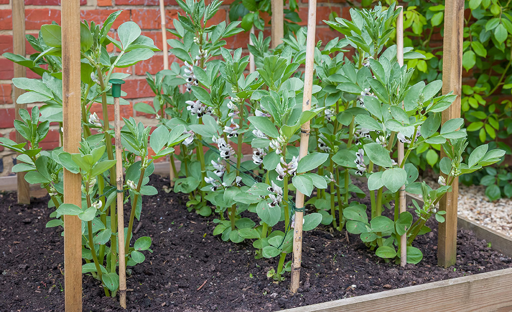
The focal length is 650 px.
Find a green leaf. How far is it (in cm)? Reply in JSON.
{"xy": [264, 126], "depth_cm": 147.4}
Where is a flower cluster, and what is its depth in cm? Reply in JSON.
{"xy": [190, 75], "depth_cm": 185.7}
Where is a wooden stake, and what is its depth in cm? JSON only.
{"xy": [400, 145], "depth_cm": 168.0}
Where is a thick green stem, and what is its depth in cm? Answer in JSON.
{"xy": [132, 212], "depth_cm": 151.3}
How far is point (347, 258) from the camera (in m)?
1.786
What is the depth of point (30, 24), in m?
2.244
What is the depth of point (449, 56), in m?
1.676
